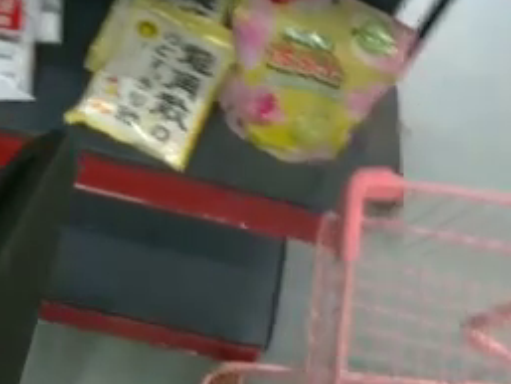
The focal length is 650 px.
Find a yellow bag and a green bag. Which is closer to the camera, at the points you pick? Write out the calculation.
Yellow bag: at (162, 74), depth ~ 72.1 cm
Green bag: at (307, 64), depth ~ 64.3 cm
Compare the depths: 64.3 < 72.1
Closer to the camera: green bag
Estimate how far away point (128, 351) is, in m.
1.085
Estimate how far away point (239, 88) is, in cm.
69.5
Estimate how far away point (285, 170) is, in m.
0.735
